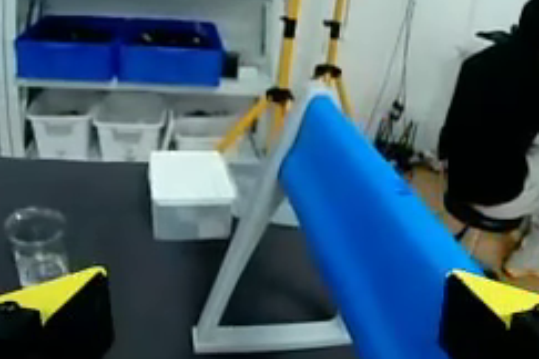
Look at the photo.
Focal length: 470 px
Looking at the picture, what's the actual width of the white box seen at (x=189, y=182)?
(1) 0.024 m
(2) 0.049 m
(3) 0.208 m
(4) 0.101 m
(4)
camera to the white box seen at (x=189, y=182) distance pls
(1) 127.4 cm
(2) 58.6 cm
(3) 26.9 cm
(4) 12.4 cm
(2)
